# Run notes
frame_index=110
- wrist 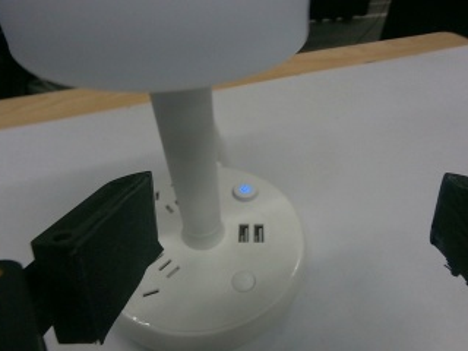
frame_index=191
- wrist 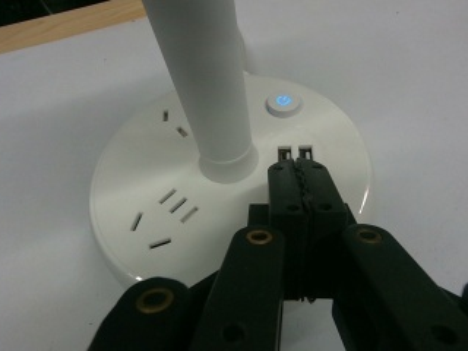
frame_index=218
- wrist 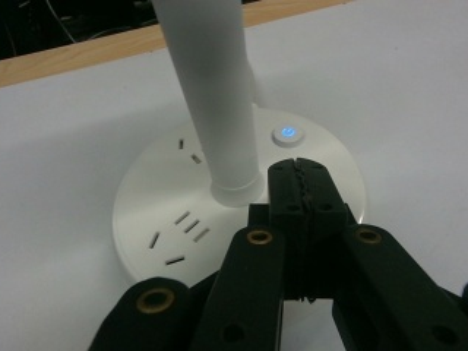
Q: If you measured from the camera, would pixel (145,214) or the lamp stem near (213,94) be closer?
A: The lamp stem near (213,94).
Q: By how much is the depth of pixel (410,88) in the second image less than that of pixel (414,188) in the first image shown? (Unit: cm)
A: 6.2 cm.
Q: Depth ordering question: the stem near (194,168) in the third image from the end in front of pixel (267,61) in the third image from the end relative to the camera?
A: No.
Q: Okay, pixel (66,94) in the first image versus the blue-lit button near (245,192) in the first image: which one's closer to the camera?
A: The blue-lit button near (245,192) in the first image.
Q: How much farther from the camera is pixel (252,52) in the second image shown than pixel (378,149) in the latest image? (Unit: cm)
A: 3.9 cm.
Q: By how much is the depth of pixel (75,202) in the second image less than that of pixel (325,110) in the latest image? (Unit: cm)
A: 4.7 cm.
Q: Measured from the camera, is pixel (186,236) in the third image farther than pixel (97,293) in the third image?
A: No.
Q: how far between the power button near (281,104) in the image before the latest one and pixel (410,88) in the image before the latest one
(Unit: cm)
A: 9.8 cm.
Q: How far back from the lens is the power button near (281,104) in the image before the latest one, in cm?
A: 14.4 cm.
